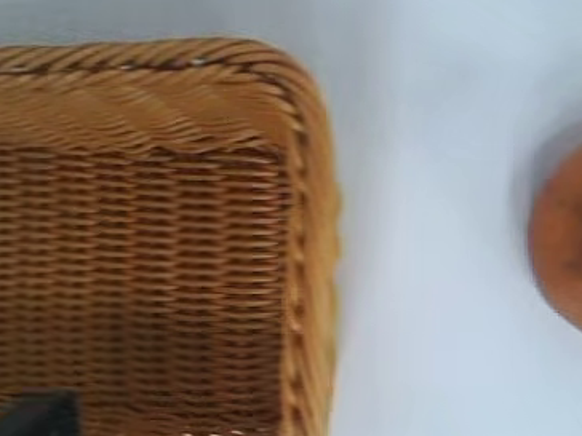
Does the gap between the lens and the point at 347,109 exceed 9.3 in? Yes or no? Yes.
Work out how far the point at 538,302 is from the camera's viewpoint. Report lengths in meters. 0.324 m.
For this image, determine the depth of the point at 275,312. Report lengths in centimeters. 35.6 cm.
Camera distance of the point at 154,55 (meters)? 0.285 m.
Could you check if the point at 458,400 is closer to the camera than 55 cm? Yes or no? Yes.
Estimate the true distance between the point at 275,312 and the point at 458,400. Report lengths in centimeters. 8.6 cm.
